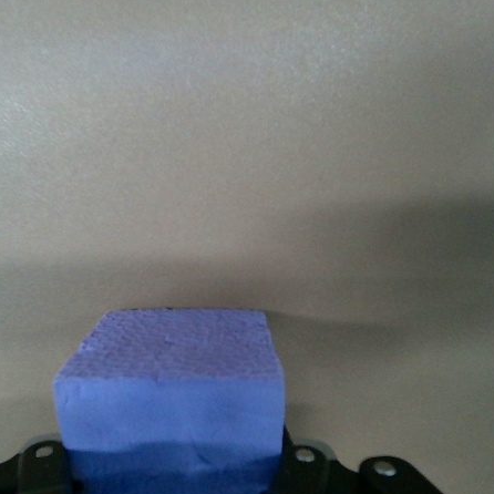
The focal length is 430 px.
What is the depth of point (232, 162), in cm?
14.9
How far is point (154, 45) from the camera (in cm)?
14.2
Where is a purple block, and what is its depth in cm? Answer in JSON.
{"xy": [170, 394], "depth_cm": 11.2}
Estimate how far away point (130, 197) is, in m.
0.153
